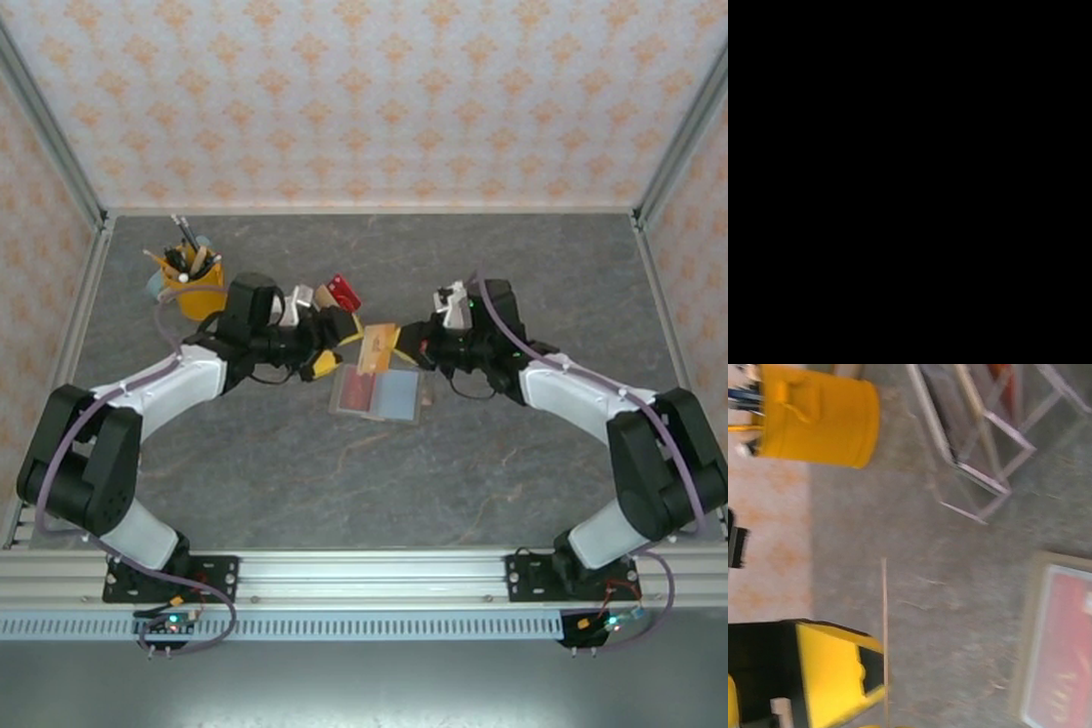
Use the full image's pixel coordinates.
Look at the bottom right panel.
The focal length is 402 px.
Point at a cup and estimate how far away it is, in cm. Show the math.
Pixel: (811, 415)
Edges: (761, 409), (879, 426)
Size in pixels = √((879 - 761)² + (426 - 409)²) = 119 px
True size ≈ 11.6 cm
Depth = focal length · true size / size in pixels = 402 · 11.6 / 119 = 39.2 cm
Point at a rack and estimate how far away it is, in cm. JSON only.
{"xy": [991, 426], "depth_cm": 19.4}
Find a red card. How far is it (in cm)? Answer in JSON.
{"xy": [1083, 651], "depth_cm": 19.8}
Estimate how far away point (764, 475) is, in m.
0.680
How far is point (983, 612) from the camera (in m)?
0.279
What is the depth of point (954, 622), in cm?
30.9
